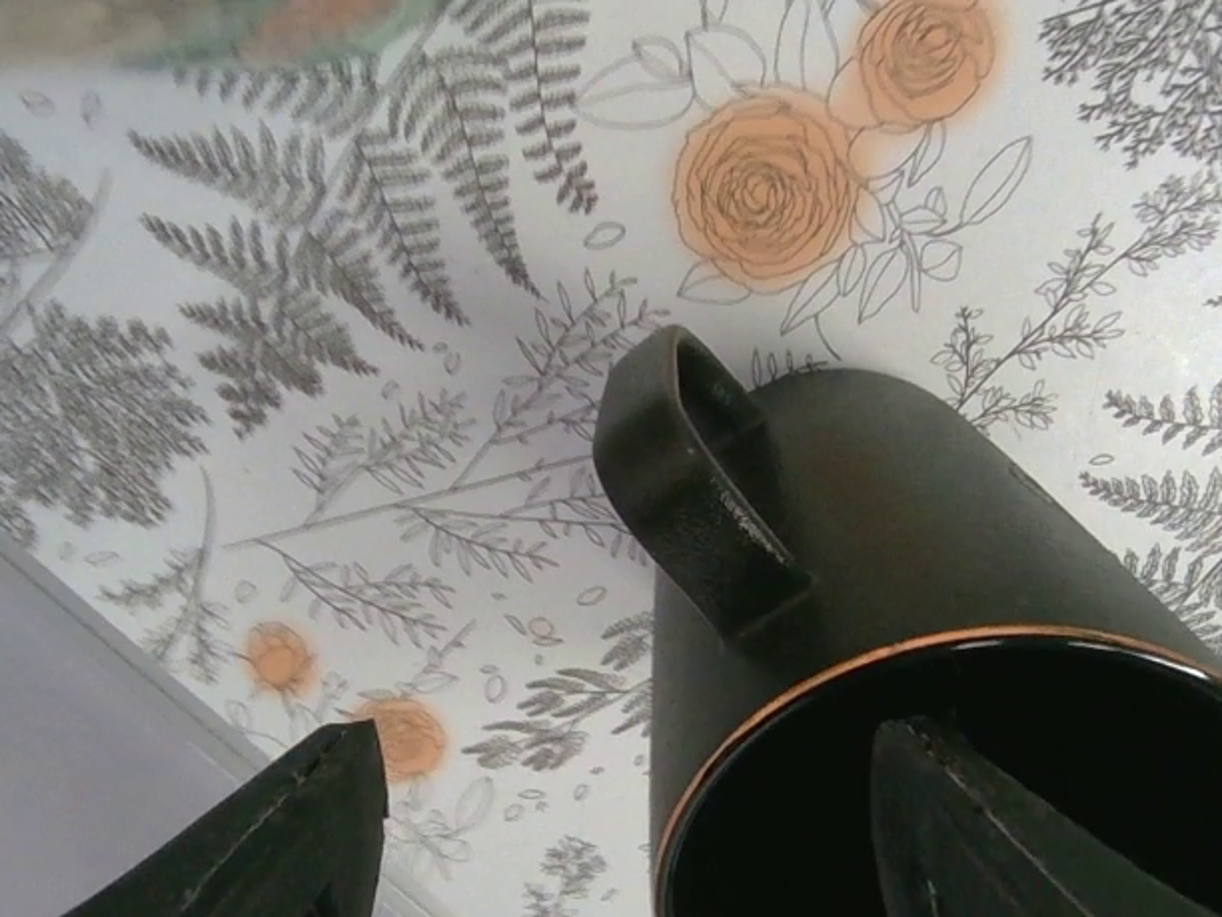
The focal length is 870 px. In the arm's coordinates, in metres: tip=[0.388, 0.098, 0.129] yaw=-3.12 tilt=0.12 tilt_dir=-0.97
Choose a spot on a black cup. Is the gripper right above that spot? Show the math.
Black cup: pixel (889, 586)
Going straight down, the gripper lands at: (656, 435)
Error right in the image ≈ 0.032 m
Error up in the image ≈ 0.012 m, ignoring height (the point only appears below the landing spot because of the viewpoint)
Image right, in the arm's axes = (cos(yaw), sin(yaw)) = (cos(-3.12), sin(-3.12)) = (-1.000, -0.022)
Image up, in the arm's axes = (-sin(yaw), cos(yaw)) = (0.022, -1.000)
Move = error right × image right + error up × image up = 0.032 × (-1.000, -0.022) + 0.012 × (0.022, -1.000) = (-0.032, -0.013) m
Goal = tip + move = (0.388, 0.098) + (-0.032, -0.013) = (0.356, 0.085) m
Distance to move = √((-0.032)² + (-0.013)²) = 0.035 m
Lined up (within 0.02 m)? 0.035 ≥ 0.02, so no
